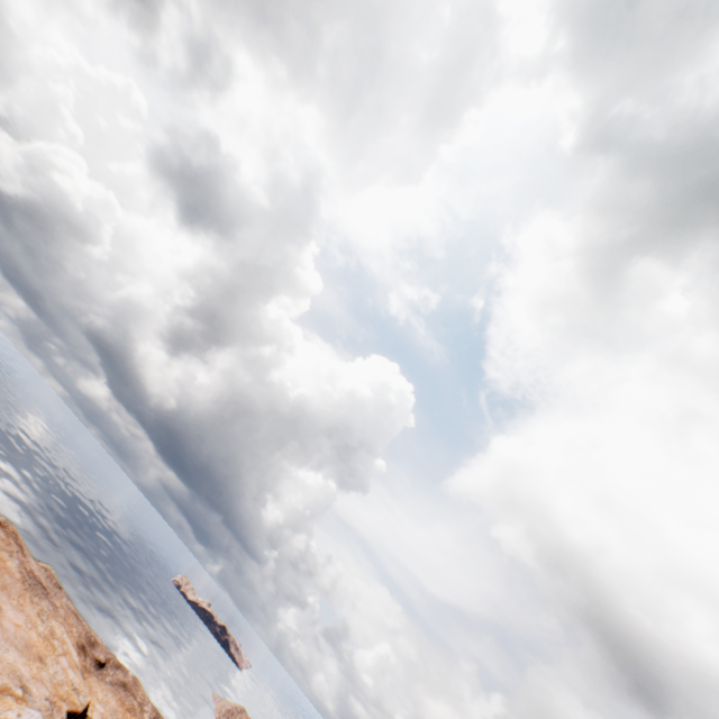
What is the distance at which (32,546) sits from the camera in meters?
62.5

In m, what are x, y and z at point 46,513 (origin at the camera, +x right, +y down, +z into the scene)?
(-69.24, 34.19, 79.56)

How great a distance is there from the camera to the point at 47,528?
7438cm

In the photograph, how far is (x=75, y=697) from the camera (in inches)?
978

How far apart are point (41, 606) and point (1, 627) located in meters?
6.87

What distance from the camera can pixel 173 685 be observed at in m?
73.7

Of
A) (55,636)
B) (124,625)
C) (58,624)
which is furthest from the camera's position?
(124,625)

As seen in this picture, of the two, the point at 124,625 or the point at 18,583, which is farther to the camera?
the point at 124,625

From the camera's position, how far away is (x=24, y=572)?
91.1 feet

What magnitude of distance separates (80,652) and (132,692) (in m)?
8.78

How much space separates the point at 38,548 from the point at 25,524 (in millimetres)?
6164

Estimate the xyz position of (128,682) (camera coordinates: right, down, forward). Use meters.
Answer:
(-23.66, 33.10, 36.84)

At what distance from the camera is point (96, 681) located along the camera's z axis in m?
32.9

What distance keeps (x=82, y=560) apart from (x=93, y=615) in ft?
63.1

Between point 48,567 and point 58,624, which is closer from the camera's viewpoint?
point 58,624

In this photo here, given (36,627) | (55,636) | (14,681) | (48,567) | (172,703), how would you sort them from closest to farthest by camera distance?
1. (14,681)
2. (36,627)
3. (55,636)
4. (48,567)
5. (172,703)

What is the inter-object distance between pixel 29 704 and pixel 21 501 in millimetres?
72062

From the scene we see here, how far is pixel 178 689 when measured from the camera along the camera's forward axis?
7444 cm

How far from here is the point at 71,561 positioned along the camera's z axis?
7306cm

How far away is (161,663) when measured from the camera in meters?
76.4

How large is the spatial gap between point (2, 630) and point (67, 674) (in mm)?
7003

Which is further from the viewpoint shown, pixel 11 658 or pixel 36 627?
pixel 36 627

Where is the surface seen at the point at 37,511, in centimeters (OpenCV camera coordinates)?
(-6804, 3218, 7600)
